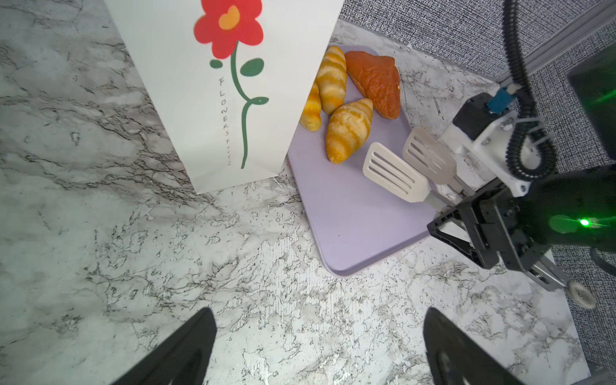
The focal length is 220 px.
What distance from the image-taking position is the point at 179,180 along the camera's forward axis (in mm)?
272

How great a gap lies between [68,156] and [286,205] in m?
0.248

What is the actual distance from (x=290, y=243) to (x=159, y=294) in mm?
155

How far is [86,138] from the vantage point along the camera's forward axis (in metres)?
0.249

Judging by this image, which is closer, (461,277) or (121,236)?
(121,236)

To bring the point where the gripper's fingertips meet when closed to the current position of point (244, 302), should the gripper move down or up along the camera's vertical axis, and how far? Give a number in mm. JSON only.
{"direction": "down", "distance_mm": 69}

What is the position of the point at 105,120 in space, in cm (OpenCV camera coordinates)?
(-25.6, -8.7, 26.0)

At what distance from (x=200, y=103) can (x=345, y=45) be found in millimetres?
407

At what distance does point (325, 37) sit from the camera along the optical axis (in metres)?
0.133

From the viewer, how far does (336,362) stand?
11.00 inches

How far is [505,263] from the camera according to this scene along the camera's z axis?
195 millimetres

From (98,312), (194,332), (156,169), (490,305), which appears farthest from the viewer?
(490,305)

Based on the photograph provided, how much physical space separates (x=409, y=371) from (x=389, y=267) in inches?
5.31

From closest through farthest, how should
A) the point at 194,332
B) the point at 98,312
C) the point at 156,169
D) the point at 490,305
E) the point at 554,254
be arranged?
1. the point at 194,332
2. the point at 98,312
3. the point at 156,169
4. the point at 490,305
5. the point at 554,254

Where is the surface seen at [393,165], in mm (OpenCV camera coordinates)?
(97, -38, 278)

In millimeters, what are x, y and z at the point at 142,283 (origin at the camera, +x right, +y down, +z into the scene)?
(-189, 87, 232)

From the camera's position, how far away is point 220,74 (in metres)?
0.135

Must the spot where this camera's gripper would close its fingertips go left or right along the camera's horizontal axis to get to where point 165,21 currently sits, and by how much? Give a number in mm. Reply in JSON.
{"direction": "left", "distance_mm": 68}

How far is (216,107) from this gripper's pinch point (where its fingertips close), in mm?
149

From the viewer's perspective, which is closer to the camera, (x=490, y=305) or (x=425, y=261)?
(x=425, y=261)

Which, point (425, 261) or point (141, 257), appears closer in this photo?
point (141, 257)

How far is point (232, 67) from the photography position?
13.5cm

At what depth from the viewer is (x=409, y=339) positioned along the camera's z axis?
1.062ft

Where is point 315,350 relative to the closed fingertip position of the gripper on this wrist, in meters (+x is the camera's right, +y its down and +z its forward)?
(-0.002, 0.132, 0.181)

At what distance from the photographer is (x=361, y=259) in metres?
0.328

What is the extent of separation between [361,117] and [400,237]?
197mm

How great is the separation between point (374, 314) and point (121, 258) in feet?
1.053
